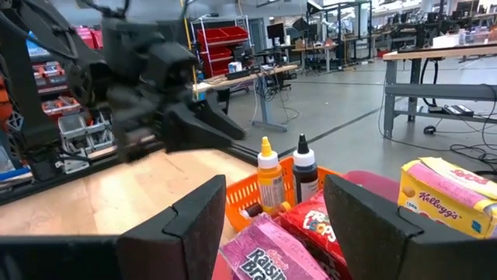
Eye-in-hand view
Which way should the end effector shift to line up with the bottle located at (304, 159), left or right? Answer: right
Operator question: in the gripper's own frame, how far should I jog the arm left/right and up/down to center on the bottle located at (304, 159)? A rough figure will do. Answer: right 0.06 m, then down 0.08 m
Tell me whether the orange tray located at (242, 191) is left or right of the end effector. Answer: left
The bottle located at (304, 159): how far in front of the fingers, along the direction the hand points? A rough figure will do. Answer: about 0.20 m
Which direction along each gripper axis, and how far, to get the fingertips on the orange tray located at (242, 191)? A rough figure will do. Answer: left 0.02 m, then down 0.14 m, then forward 0.22 m
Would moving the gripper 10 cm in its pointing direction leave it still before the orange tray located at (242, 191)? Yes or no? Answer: yes
